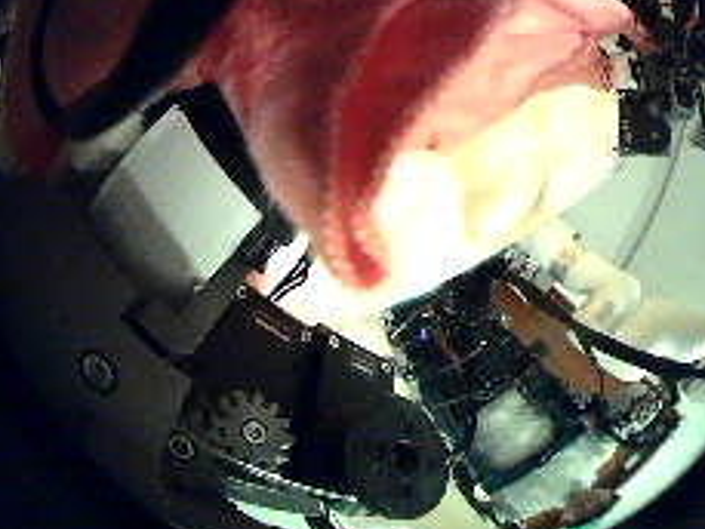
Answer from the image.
Q: Is it more than 27 centimeters from the camera to the point at (555, 247)? Write 1 for yes and 0 for no.
A: 1
Q: How far off is the point at (509, 207) from whoever took this picture? A rough figure will do. Answer in a sentence.
A: The camera's distance to the point at (509, 207) comes out to 35 centimeters.
Q: Depth to the point at (290, 299), please. A rough figure will do. Use a full sentence.
A: Looking through the camera, the point at (290, 299) is about 38 centimeters away.
Q: Estimate, in the real 3D scene, the distance from the point at (555, 247) to the point at (571, 284). A rough figure will do. Use a full sentence.
A: As the crow flies, the point at (555, 247) to the point at (571, 284) is 9 centimeters.
Q: Farther one, the point at (564, 247) or the point at (518, 189)? Use a full sentence.
A: Out of the point at (564, 247) and the point at (518, 189), the one further from the camera is the point at (564, 247).
Q: Estimate the distance from the camera to the point at (564, 272). A rough figure will do. Use a full sentence.
A: The point at (564, 272) has a depth from the camera of 38 centimeters.
